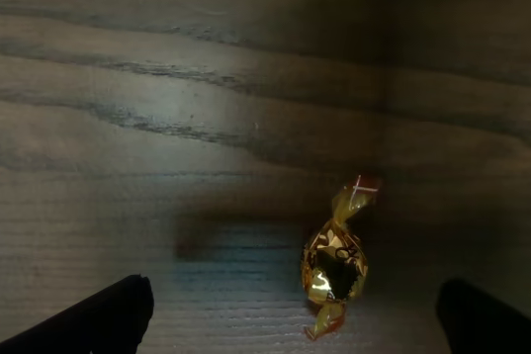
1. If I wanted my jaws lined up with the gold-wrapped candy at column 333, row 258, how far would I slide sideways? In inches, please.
Right: 0.4 inches
